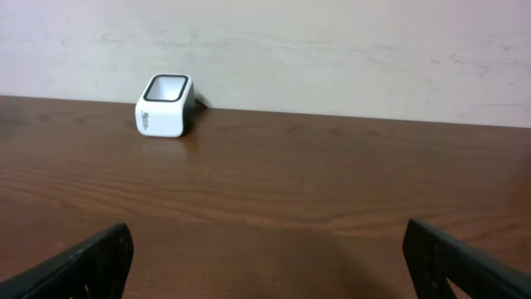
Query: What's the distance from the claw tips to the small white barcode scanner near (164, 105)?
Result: roughly 43.2 cm
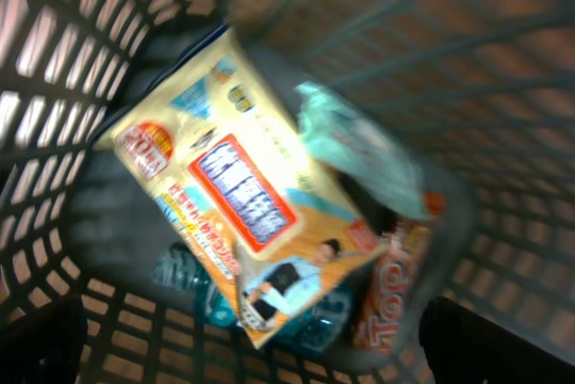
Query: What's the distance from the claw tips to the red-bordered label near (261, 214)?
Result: roughly 16.3 cm
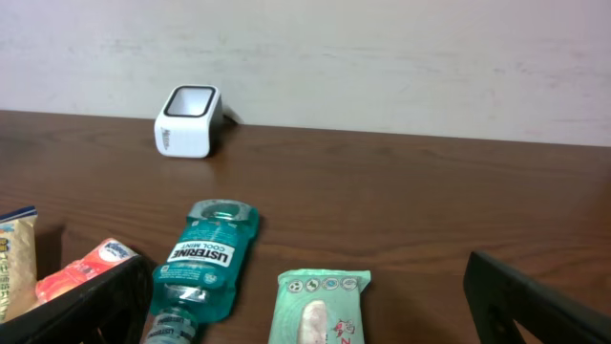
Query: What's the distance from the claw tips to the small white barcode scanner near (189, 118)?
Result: roughly 43.5 cm
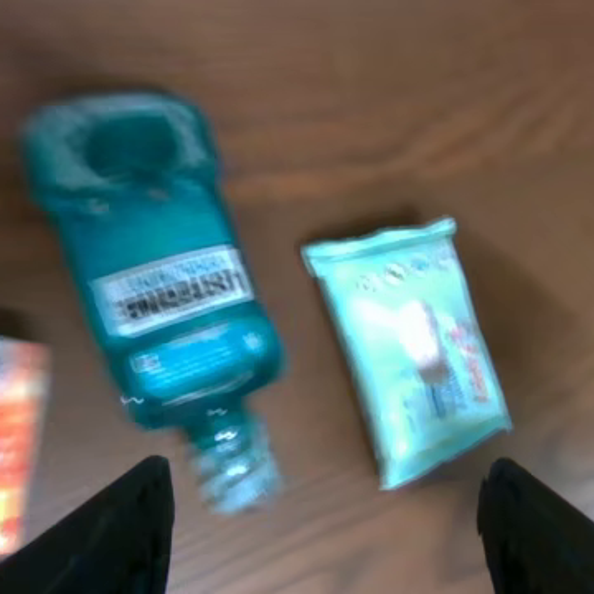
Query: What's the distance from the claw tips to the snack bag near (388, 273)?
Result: roughly 17.9 cm
